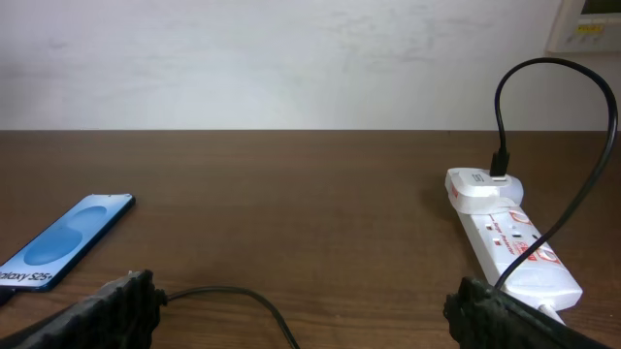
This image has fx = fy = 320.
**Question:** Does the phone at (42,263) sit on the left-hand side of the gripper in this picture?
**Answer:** yes

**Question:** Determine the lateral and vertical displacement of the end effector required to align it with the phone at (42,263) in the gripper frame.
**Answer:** left: 283 mm, down: 153 mm

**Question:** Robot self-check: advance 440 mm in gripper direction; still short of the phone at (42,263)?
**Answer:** no

